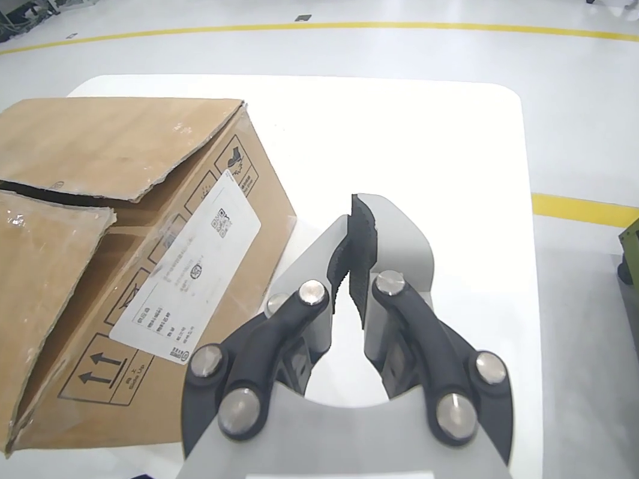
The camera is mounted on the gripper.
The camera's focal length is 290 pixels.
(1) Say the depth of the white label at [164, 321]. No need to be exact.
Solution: 19 centimeters
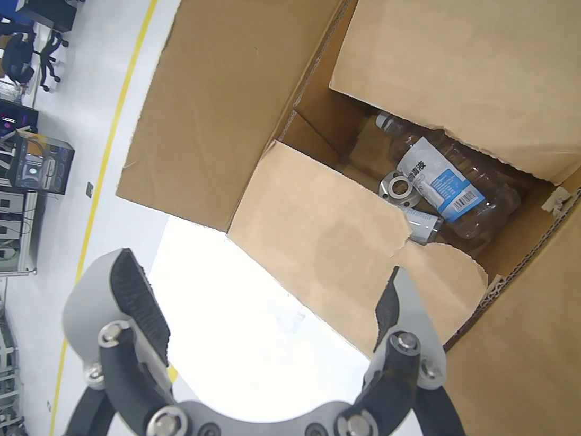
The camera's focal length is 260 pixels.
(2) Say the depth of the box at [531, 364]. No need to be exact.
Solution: 15 centimeters
